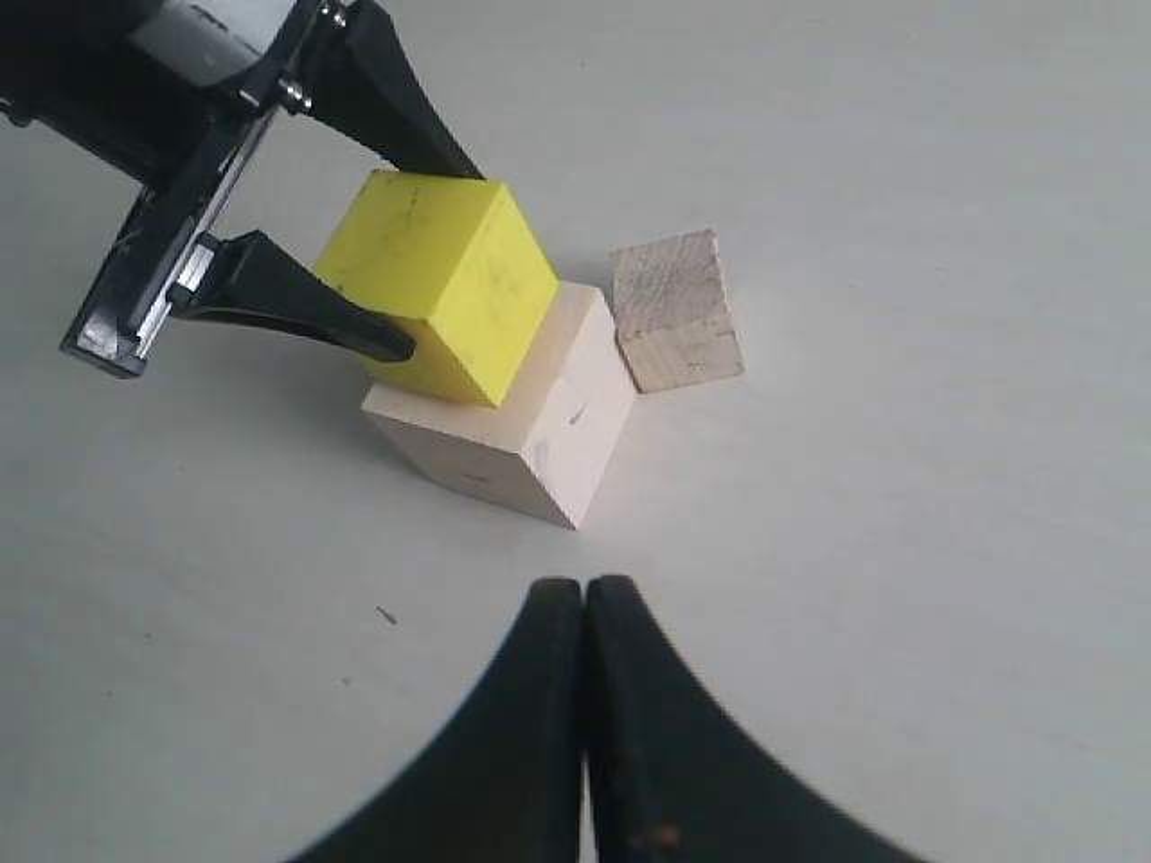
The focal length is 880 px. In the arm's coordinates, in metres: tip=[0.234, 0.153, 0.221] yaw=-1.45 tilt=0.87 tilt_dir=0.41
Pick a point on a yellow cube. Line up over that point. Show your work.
Yellow cube: pixel (437, 252)
Spot straight below the gripper: (773, 775)
Error right in the picture ~ -0.084 m
Error up in the picture ~ 0.155 m
Picture right, in the arm's axes = (cos(yaw), sin(yaw)) = (cos(-1.45), sin(-1.45)) = (0.121, -0.993)
Picture up, in the arm's axes = (-sin(yaw), cos(yaw)) = (0.993, 0.121)
Move = error right * picture right + error up * picture up = -0.084 * (0.121, -0.993) + 0.155 * (0.993, 0.121) = (0.144, 0.102) m
Goal = tip + move = (0.234, 0.153) + (0.144, 0.102) = (0.378, 0.255) m
Distance to move = sqrt(0.144**2 + 0.102**2) = 0.176 m
Lined up already (within 0.02 m)? 0.176 >= 0.02, so no
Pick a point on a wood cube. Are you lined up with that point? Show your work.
Wood cube: pixel (533, 453)
Spot straight below the gripper: (773, 775)
Error right in the picture ~ -0.075 m
Error up in the picture ~ 0.112 m
Picture right, in the arm's axes = (cos(yaw), sin(yaw)) = (cos(-1.45), sin(-1.45)) = (0.121, -0.993)
Picture up, in the arm's axes = (-sin(yaw), cos(yaw)) = (0.993, 0.121)
Move = error right * picture right + error up * picture up = -0.075 * (0.121, -0.993) + 0.112 * (0.993, 0.121) = (0.102, 0.088) m
Goal = tip + move = (0.234, 0.153) + (0.102, 0.088) = (0.336, 0.241) m
Distance to move = sqrt(0.102**2 + 0.088**2) = 0.135 m
Lined up (within 0.02 m)? 0.135 >= 0.02, so no
